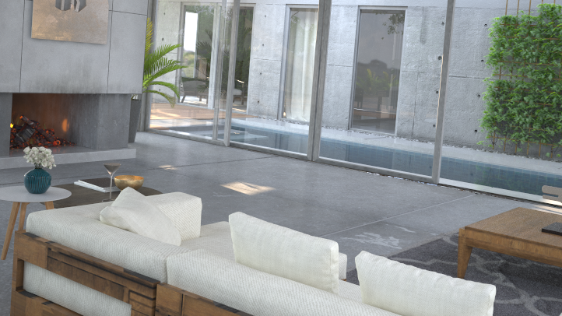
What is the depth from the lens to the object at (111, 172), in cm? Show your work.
Opposite edges: (111, 162), (111, 200)
True size parallel to the image plane ≈ 21.4 cm
Apparent size = 200 - 162 = 38 px
Focal length ≈ 690 px
Depth = focal length × true size / apparent size = 690 × 21.4 / 38 = 388.6 cm
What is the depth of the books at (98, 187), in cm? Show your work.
Opposite edges: (74, 181), (118, 190)
True size parallel to the image plane ≈ 28.2 cm
Apparent size = √((118 - 74)² + (190 - 181)²) = 45 px
Depth = focal length × true size / apparent size = 690 × 28.2 / 45 = 432.4 cm
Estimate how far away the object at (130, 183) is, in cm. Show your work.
Opposite edges: (113, 182), (143, 182)
True size parallel to the image plane ≈ 17.8 cm
Apparent size = 143 - 113 = 30 px
Depth = focal length × true size / apparent size = 690 × 17.8 / 30 = 409.4 cm
